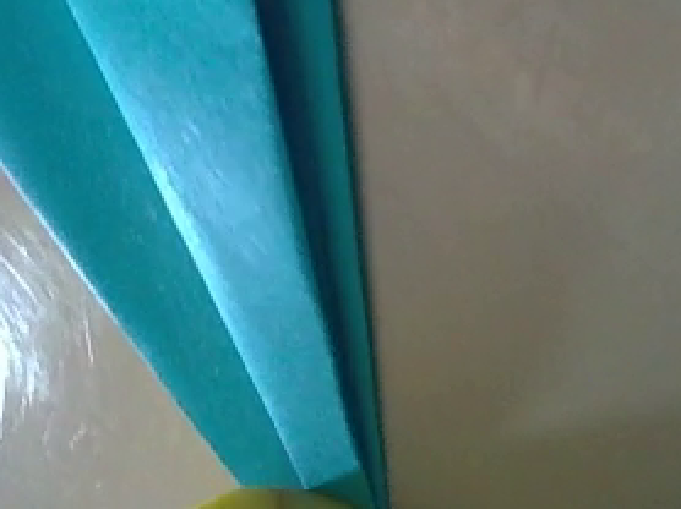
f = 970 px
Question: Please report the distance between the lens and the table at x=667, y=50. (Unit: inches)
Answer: 2.1

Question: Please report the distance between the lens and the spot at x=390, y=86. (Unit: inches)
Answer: 2.7

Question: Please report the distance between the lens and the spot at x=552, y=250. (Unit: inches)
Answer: 2.6

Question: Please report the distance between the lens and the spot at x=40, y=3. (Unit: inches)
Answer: 3.3

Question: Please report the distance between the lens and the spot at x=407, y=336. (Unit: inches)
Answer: 3.0

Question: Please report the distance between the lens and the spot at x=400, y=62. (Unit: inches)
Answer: 2.6

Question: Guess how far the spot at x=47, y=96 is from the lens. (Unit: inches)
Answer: 3.5

